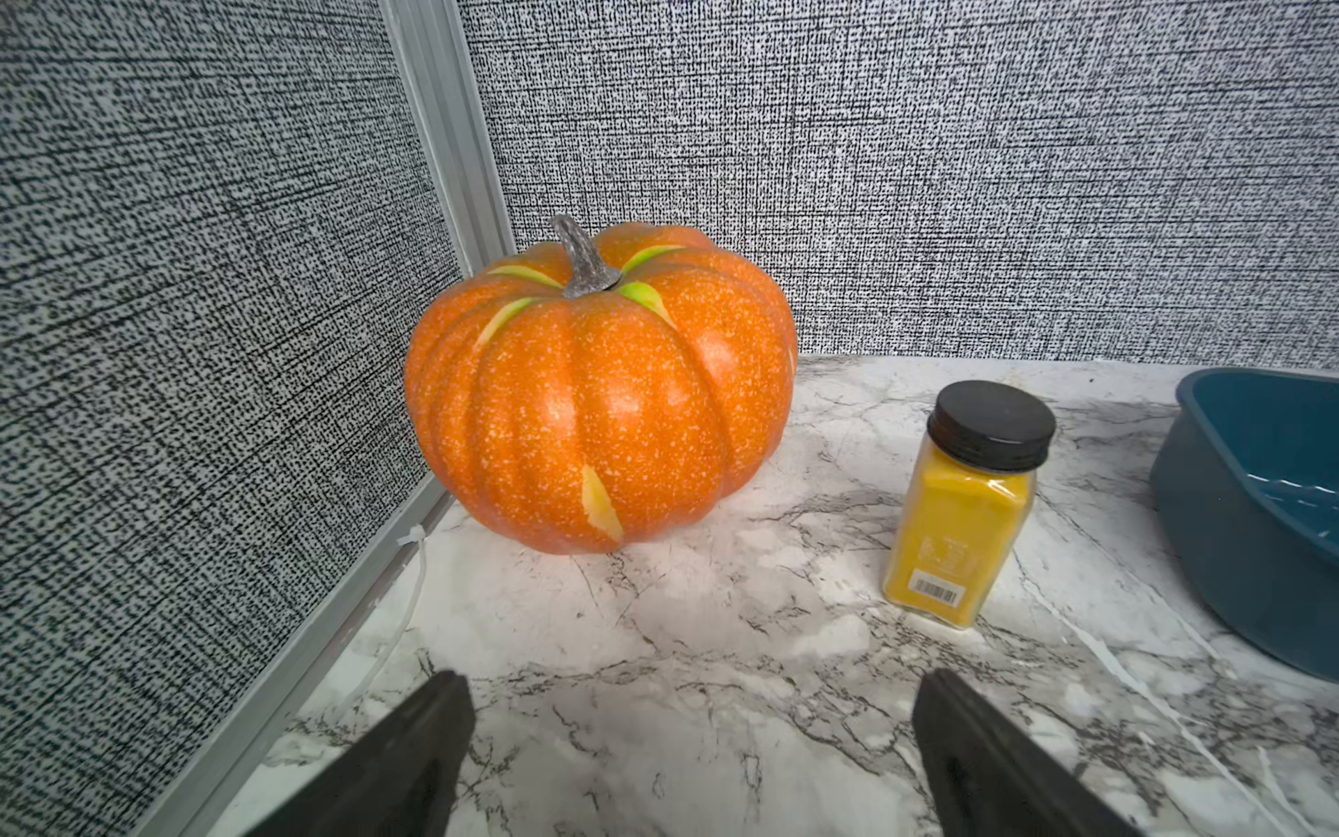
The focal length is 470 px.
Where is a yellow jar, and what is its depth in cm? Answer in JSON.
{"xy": [987, 428], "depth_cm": 17.9}
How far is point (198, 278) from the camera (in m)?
0.228
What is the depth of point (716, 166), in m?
0.411
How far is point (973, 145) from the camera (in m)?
0.373
